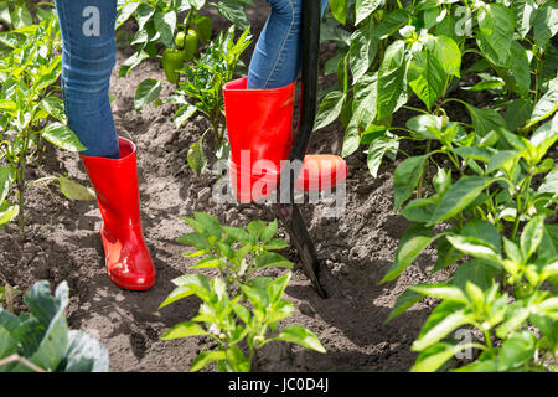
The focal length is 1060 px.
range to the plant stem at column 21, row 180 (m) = 2.02
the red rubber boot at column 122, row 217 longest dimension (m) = 0.28
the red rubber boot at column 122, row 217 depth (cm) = 199
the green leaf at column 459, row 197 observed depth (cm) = 157
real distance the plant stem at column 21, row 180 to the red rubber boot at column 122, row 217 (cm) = 21
